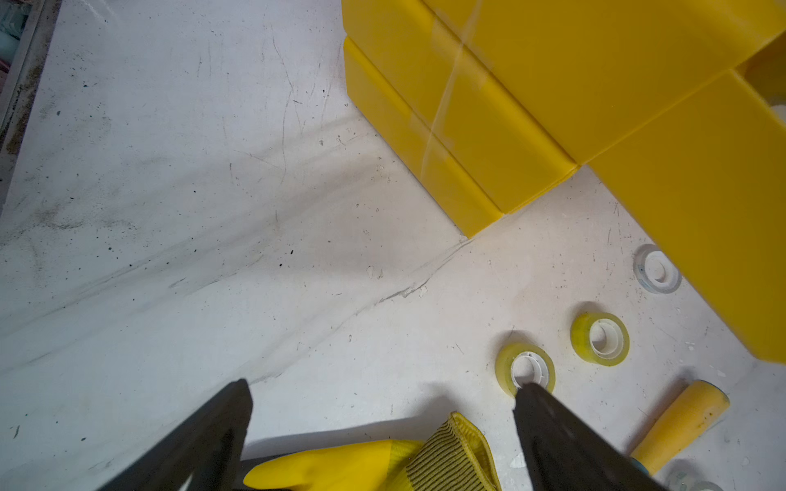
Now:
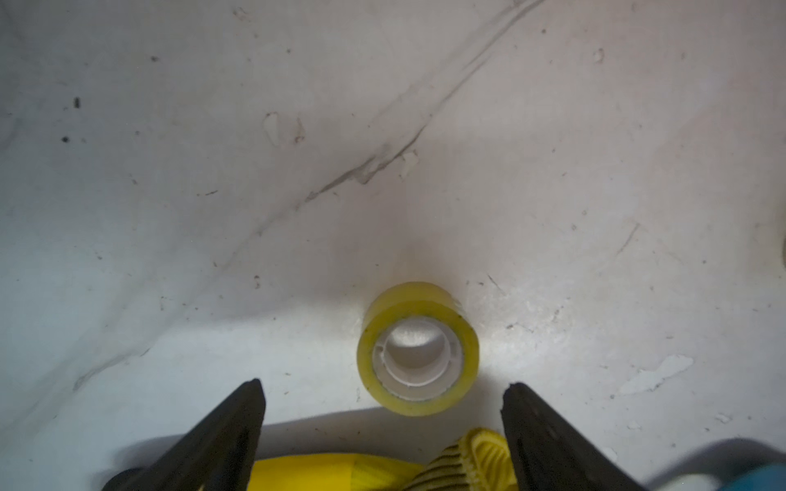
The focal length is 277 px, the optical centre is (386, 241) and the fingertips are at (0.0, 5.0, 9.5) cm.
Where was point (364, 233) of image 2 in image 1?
[402, 319]
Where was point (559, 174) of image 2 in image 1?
[481, 302]
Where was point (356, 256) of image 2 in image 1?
[398, 329]
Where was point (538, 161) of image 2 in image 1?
[472, 296]
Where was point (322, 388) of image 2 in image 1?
[373, 404]
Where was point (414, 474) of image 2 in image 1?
[421, 446]
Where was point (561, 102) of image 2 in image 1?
[478, 276]
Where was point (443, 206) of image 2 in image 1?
[436, 310]
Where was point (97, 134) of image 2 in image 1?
[295, 264]
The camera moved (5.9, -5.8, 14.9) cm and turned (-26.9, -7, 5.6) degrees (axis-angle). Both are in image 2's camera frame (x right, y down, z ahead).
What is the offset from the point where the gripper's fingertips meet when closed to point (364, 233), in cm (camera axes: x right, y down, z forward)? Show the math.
In image 1: (402, 319)
Lens distortion: small
Corrected for the turn = (402, 319) rotated by (26.9, 7, -5.6) degrees = (437, 183)
Parallax in x = 437 - 364 = 73 px
Pixels from centre = 437 - 386 = 51 px
Depth = (focal length * move right - pixels from centre * move ahead) / parallax = (277 * 5.9 - 51 * 14.9) / 73 = (1634.3 - 759.9) / 73 = 874.4 / 73 = 12.0 cm
Right of the camera = (x - centre x) * depth / focal length = (364 - 386) * 12.0 / 277 = -1.0 cm
Down from the camera = (y - centre y) * depth / focal length = (233 - 241) * 12.0 / 277 = -0.3 cm
Offset = (right, down, depth) - fingertips = (-1.0, -0.3, 12.0) - (0.0, 5.0, 9.5) = (-1.0, -5.3, 2.5) cm
Between the fingers? no
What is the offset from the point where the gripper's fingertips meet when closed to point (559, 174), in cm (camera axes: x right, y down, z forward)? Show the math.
In image 1: (481, 302)
Lens distortion: small
Corrected for the turn = (481, 302) rotated by (26.9, 7, -5.6) degrees = (522, 157)
Parallax in x = 522 - 559 = -37 px
Pixels from centre = 522 - 386 = 136 px
Depth = (focal length * move right - pixels from centre * move ahead) / parallax = (277 * 5.9 - 136 * 14.9) / (-37) = (1634.3 - 2026.4) / (-37) = -392.1 / (-37) = 10.6 cm
Right of the camera = (x - centre x) * depth / focal length = (559 - 386) * 10.6 / 277 = 6.6 cm
Down from the camera = (y - centre y) * depth / focal length = (174 - 241) * 10.6 / 277 = -2.6 cm
Offset = (right, down, depth) - fingertips = (6.6, -2.6, 10.6) - (0.0, 5.0, 9.5) = (6.6, -7.6, 1.1) cm
Between the fingers? no
